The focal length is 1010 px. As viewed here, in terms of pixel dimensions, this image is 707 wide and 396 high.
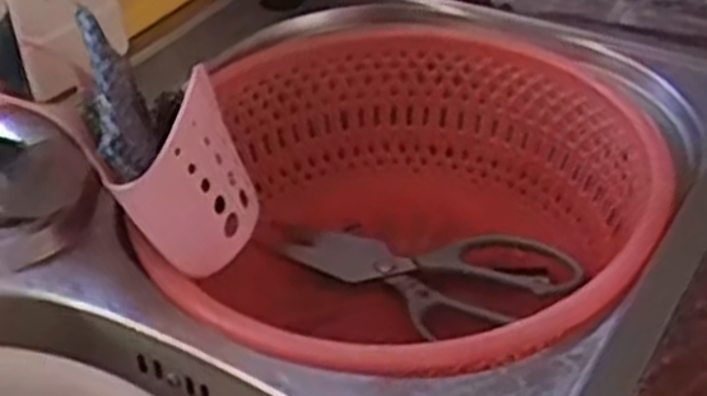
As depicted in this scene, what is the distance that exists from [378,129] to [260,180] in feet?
0.313

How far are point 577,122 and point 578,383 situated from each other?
0.900 ft

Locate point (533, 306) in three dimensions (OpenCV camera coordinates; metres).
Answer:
(0.109, 0.066, 0.613)

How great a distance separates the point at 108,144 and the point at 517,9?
0.350 meters

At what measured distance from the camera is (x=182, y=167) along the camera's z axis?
485 millimetres

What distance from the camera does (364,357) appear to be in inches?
18.21

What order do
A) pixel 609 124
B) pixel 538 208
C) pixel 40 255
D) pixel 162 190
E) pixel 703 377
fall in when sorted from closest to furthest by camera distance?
pixel 703 377
pixel 162 190
pixel 40 255
pixel 609 124
pixel 538 208

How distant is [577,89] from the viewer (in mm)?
660

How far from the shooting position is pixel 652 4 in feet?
2.274

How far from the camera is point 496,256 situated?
0.652 metres

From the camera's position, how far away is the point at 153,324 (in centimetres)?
49.6

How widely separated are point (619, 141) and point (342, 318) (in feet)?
0.672

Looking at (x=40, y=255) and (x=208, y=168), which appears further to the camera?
(x=40, y=255)

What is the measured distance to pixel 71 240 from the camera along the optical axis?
0.555 m

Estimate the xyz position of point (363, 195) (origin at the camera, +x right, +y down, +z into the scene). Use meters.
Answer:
(0.007, -0.002, 0.738)

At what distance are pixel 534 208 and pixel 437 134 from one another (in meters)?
0.089

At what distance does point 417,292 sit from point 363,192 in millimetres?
133

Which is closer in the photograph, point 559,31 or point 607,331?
point 607,331

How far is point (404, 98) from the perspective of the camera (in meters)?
0.730

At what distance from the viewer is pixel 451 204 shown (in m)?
0.738

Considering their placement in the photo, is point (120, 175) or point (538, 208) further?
point (538, 208)

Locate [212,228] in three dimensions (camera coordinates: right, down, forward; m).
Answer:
(-0.070, 0.015, 0.499)

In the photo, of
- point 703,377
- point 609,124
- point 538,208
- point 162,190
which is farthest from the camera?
point 538,208
